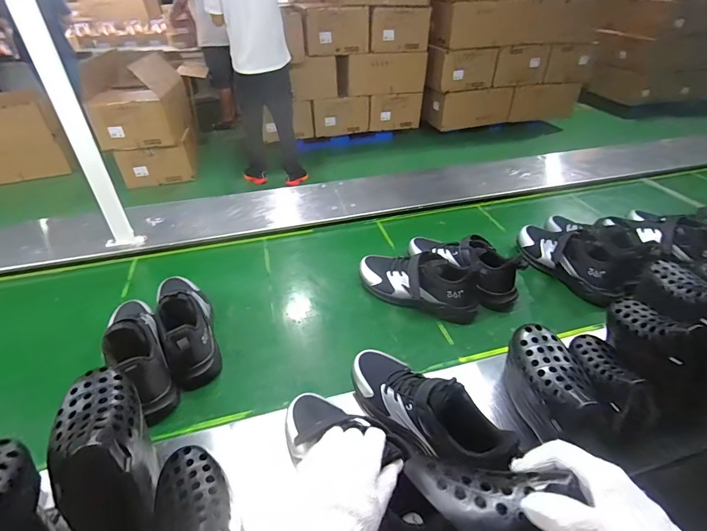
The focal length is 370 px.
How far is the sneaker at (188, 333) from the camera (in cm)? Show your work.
Edges: (176, 276), (198, 388)
Physical size parallel to the image plane ≈ 22.3 cm
Apparent size = √((198 − 176)² + (388 − 276)²) = 114 px
Depth = focal length × physical size ÷ apparent size = 370 × 22.3 ÷ 114 = 72.4 cm
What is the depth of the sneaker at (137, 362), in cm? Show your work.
Edges: (119, 305), (158, 422)
Physical size parallel to the image plane ≈ 22.2 cm
Apparent size = √((158 − 119)² + (422 − 305)²) = 123 px
Depth = focal length × physical size ÷ apparent size = 370 × 22.2 ÷ 123 = 66.8 cm
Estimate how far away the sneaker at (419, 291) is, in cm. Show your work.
Edges: (359, 264), (479, 301)
Physical size parallel to the image plane ≈ 27.2 cm
Apparent size = √((479 − 359)² + (301 − 264)²) = 126 px
Depth = focal length × physical size ÷ apparent size = 370 × 27.2 ÷ 126 = 79.9 cm
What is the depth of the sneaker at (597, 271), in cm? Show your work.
Edges: (521, 229), (636, 283)
Physical size parallel to the image plane ≈ 29.7 cm
Apparent size = √((636 − 521)² + (283 − 229)²) = 127 px
Depth = focal length × physical size ÷ apparent size = 370 × 29.7 ÷ 127 = 86.5 cm
